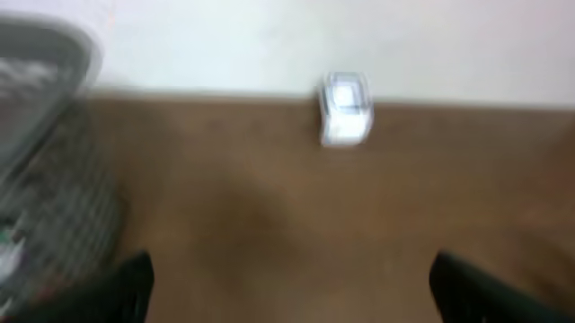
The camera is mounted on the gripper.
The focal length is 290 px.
> How far is the grey basket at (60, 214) from the end effector fingertips?
approximately 25.1 centimeters
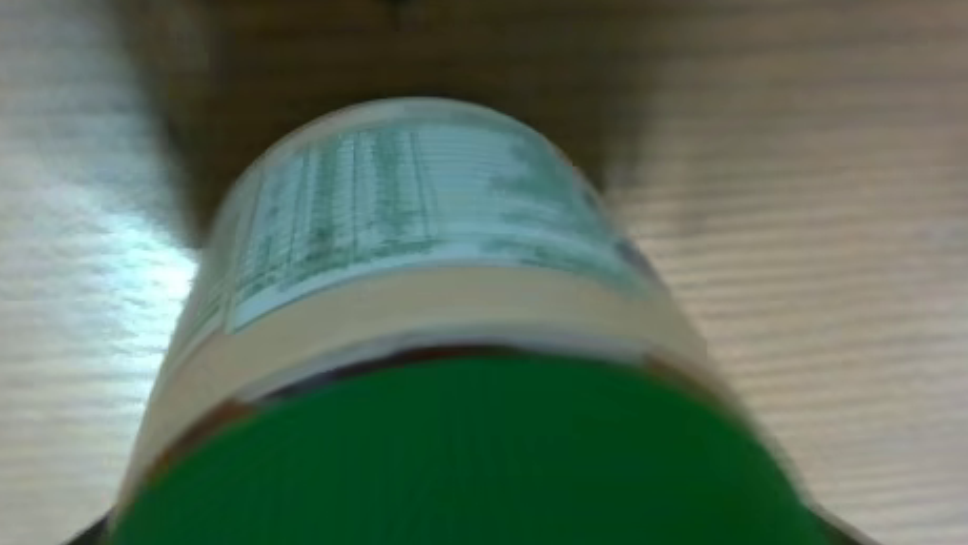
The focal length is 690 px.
> How far is the green-lidded jar from the end effector fingertips?
approximately 5.1 centimeters
